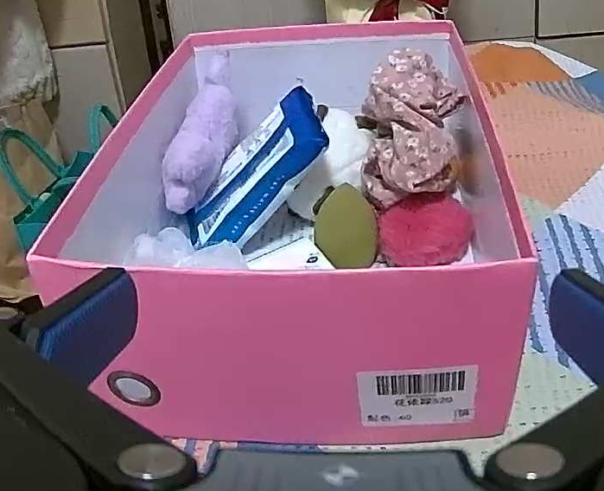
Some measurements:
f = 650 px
Can you tell me which is farther away, pixel x=19, y=166 or the pink box located at x=282, y=341?
Pixel x=19, y=166
Give me the range from the camera to pixel x=41, y=35. Roughly is fine.
49 in
whats closer to the camera pixel x=52, y=339 or pixel x=211, y=366
Pixel x=52, y=339
farther from camera: pixel x=595, y=342 or pixel x=298, y=95?
Pixel x=298, y=95
What depth would a depth sensor at the camera report for pixel x=440, y=287? Roughly is fine.
9 in
